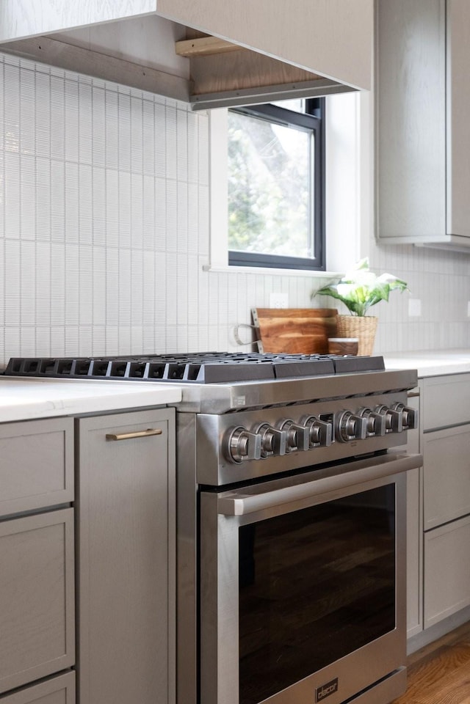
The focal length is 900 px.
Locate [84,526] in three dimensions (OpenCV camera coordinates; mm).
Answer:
(-276, 319, 1640)

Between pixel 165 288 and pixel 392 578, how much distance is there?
3.47 feet

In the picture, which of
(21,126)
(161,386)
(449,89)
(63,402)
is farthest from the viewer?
(449,89)

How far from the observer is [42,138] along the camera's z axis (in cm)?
230

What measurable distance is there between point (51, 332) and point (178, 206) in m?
0.64

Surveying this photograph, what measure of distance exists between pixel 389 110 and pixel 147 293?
1570 millimetres

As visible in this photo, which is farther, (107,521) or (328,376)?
(328,376)

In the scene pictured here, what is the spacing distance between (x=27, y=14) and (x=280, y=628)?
150 centimetres

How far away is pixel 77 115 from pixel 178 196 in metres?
0.45

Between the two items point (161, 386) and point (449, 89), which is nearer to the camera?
point (161, 386)

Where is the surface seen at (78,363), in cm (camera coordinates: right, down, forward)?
(-36, 3, 208)

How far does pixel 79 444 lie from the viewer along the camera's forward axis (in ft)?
5.33

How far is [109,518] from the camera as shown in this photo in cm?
170

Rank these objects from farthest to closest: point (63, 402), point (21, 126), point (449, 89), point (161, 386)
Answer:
point (449, 89) → point (21, 126) → point (161, 386) → point (63, 402)

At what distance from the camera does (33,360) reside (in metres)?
2.16

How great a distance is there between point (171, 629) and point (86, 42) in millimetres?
1495

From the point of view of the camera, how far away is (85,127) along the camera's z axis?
2418 mm

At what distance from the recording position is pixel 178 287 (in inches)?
108

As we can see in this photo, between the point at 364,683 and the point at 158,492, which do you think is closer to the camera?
the point at 158,492

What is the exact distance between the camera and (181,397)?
1.85 meters

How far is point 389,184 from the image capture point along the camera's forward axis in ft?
11.9

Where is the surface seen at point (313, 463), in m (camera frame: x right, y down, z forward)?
(0.18, 0.26, 2.08)

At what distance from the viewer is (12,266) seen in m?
2.22
